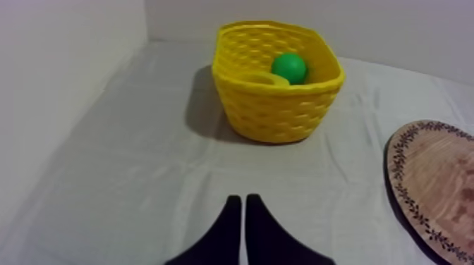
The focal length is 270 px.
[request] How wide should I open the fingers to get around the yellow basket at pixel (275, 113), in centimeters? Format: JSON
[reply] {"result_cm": 17.1}
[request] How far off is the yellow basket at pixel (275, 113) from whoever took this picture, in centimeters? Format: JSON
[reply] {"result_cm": 35.8}
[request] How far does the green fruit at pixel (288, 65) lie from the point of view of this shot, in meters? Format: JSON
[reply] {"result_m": 0.492}
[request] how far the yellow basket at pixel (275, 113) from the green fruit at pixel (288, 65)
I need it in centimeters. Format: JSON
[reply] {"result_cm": 17.4}
